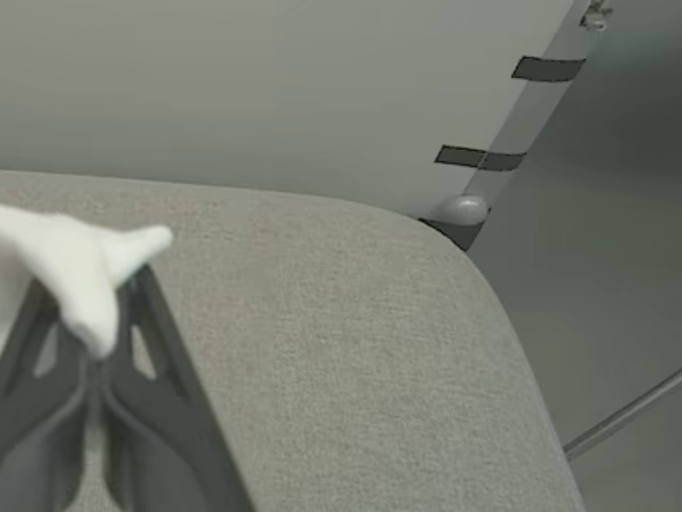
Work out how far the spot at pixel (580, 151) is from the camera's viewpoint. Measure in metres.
The depth is 1.290 m.
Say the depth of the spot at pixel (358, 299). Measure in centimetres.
It's about 48.8 cm away.
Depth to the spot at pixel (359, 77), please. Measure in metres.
The camera is 0.643 m from the spot at pixel (359, 77).
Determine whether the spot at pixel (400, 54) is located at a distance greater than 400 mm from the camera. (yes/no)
yes
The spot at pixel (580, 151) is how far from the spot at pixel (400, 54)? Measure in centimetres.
Roughly 71.8 cm in a straight line.
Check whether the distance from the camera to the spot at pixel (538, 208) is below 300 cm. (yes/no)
yes
